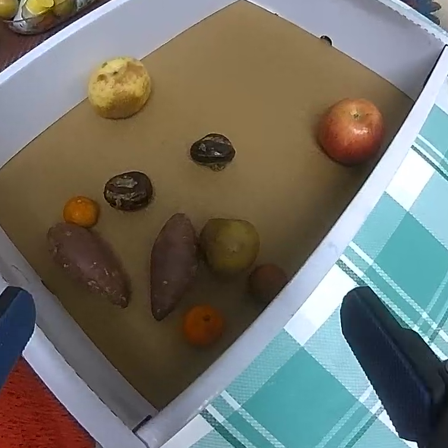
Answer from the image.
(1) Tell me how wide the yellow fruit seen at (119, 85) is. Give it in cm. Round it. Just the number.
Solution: 6
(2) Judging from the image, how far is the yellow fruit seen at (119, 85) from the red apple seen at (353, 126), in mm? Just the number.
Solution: 226
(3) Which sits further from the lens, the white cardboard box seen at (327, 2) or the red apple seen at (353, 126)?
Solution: white cardboard box
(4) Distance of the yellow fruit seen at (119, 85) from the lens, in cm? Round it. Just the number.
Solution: 34
